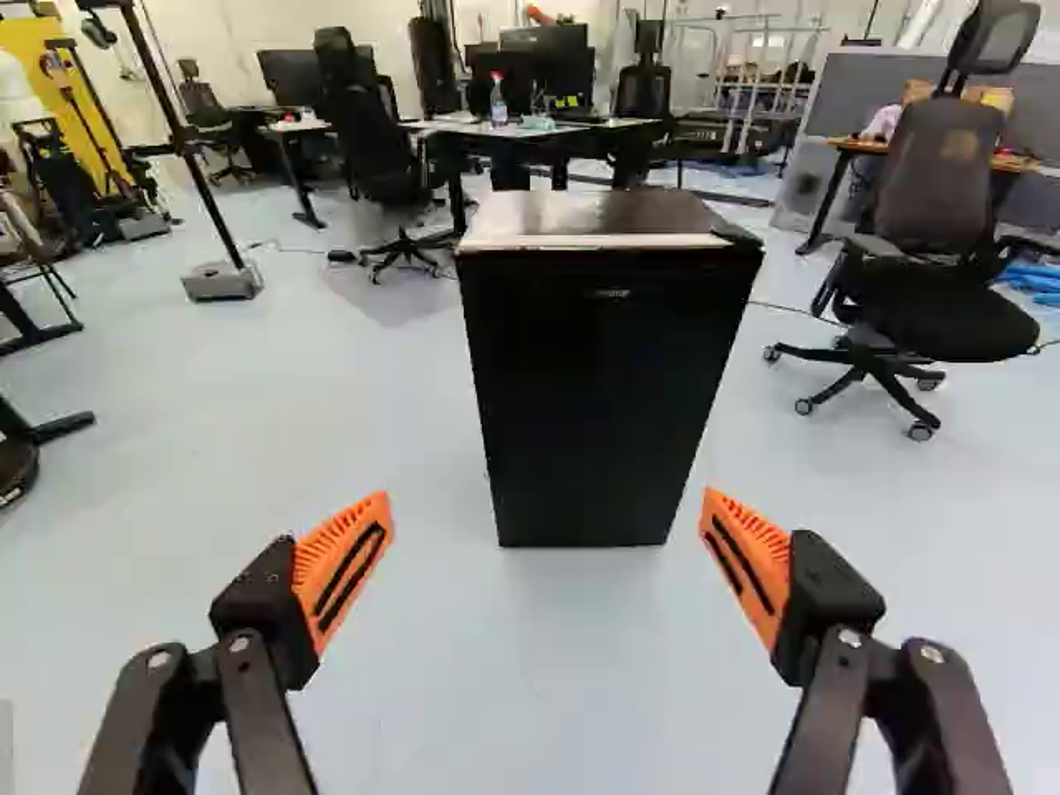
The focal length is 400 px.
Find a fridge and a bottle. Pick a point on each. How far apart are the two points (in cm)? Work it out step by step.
Fridge: pixel (607, 408), depth: about 78.2 cm
Bottle: pixel (499, 98), depth: about 211.3 cm
Difference in the image plane: about 172.8 cm
Depth difference = 211.3 - 78.2 = 133.1 cm
Straight-line distance = sqrt(difference in the image plane^2 + depth difference^2) = sqrt(172.8^2 + 133.1^2) = 218.1 cm
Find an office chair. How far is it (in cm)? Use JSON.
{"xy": [929, 300], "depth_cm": 127.8}
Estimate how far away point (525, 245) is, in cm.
60.8
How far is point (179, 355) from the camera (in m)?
1.914
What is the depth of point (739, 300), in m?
0.638
